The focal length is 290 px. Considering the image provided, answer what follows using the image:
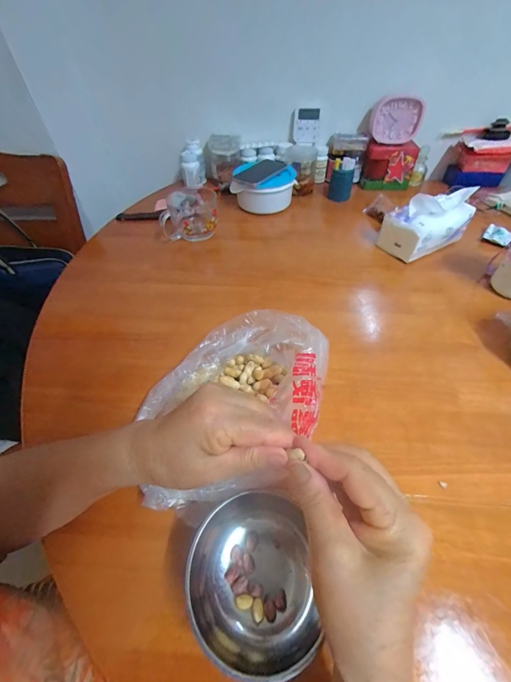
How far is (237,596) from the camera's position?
247 millimetres

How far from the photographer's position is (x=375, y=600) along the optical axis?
153 millimetres

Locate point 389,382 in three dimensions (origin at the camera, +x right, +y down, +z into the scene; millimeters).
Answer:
(189, 59, 406)

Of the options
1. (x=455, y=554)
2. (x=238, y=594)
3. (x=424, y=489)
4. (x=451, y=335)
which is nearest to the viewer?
(x=238, y=594)

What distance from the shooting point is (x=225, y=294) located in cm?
53.4

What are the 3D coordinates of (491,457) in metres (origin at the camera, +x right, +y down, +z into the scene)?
(0.275, 0.136, 0.338)

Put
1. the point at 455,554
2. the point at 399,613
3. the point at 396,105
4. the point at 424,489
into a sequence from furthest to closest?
the point at 396,105, the point at 424,489, the point at 455,554, the point at 399,613

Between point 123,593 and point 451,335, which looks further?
point 451,335

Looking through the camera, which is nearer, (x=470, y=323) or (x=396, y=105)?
(x=470, y=323)

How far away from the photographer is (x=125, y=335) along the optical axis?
0.471m

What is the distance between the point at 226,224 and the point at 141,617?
27.68 inches

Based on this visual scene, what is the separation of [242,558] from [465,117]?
1.686 m

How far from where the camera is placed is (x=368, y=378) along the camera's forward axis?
0.414 metres

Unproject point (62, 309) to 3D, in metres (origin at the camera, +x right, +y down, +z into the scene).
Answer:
(-0.362, -0.060, 0.543)

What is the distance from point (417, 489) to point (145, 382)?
364mm

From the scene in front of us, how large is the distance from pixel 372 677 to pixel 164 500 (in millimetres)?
205

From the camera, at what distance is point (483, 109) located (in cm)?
114.2

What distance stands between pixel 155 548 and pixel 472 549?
0.312 meters

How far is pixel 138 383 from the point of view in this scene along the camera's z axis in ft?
1.354

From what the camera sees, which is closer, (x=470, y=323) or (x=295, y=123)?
(x=470, y=323)

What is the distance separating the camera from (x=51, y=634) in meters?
0.242

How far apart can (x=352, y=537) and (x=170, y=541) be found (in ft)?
0.670

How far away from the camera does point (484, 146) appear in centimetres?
78.2
